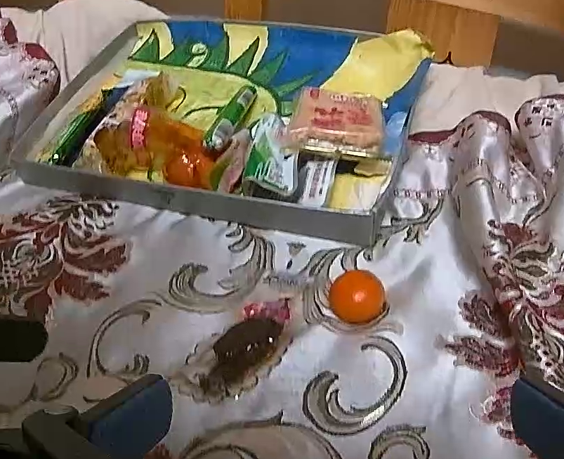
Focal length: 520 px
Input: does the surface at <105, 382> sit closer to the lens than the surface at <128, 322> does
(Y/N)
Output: Y.
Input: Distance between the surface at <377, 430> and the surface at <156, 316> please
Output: 157 millimetres.
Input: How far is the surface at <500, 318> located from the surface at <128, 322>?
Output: 228 millimetres.
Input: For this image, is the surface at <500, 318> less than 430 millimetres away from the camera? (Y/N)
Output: Y.
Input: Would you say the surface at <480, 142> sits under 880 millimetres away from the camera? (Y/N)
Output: Y.
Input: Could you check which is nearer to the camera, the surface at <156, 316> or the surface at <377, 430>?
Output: The surface at <377, 430>.
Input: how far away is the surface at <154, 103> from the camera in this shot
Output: 471 millimetres.
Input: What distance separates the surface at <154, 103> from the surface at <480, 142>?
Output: 290 millimetres.
